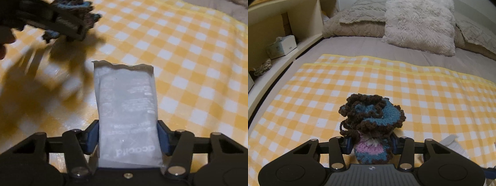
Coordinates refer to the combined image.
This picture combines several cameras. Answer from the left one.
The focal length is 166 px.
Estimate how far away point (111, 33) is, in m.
0.270
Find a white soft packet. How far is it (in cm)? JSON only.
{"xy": [126, 106], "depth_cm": 13.3}
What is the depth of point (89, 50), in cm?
24.2
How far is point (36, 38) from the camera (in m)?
0.253
